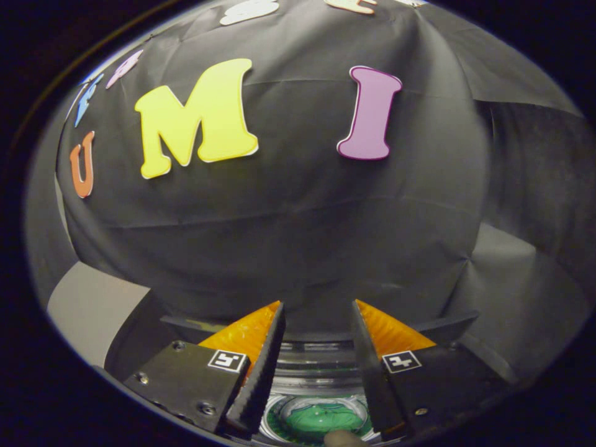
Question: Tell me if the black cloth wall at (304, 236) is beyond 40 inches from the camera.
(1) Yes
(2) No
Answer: (2) No

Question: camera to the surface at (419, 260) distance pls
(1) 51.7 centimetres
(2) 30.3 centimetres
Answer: (1) 51.7 centimetres

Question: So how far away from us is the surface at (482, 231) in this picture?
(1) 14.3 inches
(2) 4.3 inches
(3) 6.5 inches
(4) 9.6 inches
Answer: (1) 14.3 inches

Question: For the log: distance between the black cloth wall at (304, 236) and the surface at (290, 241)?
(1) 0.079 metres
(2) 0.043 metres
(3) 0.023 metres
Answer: (2) 0.043 metres

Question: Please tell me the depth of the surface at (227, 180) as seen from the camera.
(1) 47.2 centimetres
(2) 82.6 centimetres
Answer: (1) 47.2 centimetres

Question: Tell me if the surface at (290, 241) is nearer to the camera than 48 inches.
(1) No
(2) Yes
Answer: (2) Yes

